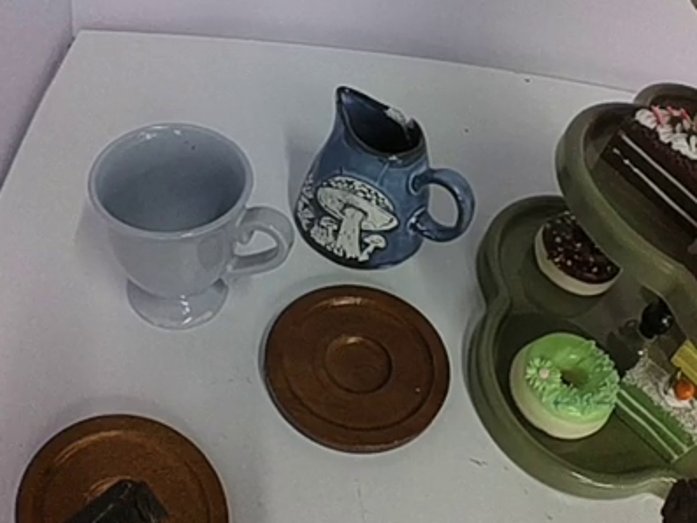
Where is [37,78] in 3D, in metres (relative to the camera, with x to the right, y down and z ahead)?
(-0.282, -0.157, 0.469)

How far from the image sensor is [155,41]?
0.546 metres

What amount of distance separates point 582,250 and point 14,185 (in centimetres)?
42.1

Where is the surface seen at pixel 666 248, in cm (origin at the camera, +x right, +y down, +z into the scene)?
(15.7, -0.5, 26.7)

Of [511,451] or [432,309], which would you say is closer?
[511,451]

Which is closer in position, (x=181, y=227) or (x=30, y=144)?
(x=181, y=227)

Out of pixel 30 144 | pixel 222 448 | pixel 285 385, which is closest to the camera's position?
pixel 222 448

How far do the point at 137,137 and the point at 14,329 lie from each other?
0.141 meters

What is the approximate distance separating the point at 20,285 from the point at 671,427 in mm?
417

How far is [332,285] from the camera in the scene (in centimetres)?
37.9

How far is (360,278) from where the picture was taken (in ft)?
1.312

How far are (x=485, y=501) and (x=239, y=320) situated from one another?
0.180 m

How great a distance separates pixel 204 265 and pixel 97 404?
0.102 metres

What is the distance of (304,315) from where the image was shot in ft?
1.188

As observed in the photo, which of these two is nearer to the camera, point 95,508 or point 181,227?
point 95,508

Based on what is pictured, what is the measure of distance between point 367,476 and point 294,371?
0.237 feet

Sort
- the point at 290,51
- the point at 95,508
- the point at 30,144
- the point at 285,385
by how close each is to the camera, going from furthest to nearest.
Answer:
the point at 290,51 → the point at 30,144 → the point at 285,385 → the point at 95,508

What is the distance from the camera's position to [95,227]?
39.0 cm

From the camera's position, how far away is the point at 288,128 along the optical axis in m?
0.491

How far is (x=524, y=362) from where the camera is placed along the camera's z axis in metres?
0.342

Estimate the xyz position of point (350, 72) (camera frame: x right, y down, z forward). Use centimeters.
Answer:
(0.0, -18.3, 56.1)

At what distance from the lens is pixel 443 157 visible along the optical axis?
0.500 m

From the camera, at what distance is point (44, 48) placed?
477 mm
